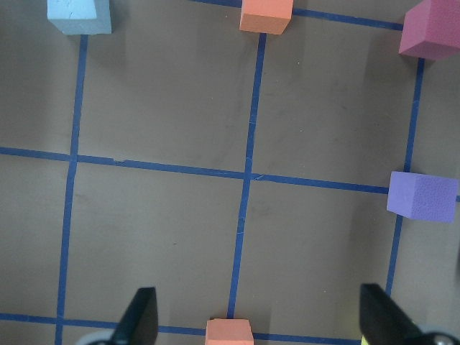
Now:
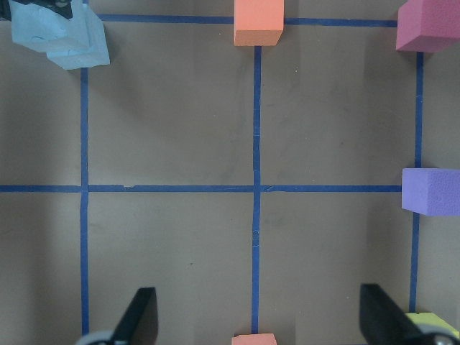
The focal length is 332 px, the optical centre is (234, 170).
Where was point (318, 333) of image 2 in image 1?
[292, 323]
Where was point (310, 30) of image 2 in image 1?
[317, 23]
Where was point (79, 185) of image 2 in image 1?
[68, 153]
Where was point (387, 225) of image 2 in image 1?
[371, 225]
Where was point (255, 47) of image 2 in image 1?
[260, 34]
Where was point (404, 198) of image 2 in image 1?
[390, 200]
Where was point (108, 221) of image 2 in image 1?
[95, 193]
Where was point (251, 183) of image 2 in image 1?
[242, 170]
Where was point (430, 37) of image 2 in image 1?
[434, 44]
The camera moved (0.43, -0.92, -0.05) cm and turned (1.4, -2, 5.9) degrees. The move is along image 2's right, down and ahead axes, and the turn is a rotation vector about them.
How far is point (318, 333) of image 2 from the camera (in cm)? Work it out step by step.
Same point in image 1: (292, 323)
Lens distortion: small
Corrected for the turn = (292, 323) rotated by (-1.4, 2, -5.9) degrees = (321, 327)
Parallax in y = 327 − 333 = -6 px, too small to triangulate
Depth by eye ≈ 49.4 cm
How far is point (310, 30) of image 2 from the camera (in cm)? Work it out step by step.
Same point in image 1: (317, 23)
Lens distortion: small
Corrected for the turn = (317, 23) rotated by (-1.4, 2, -5.9) degrees = (313, 23)
Parallax in y = 23 − 30 = -7 px, too small to triangulate
Depth by eye ≈ 47.4 cm
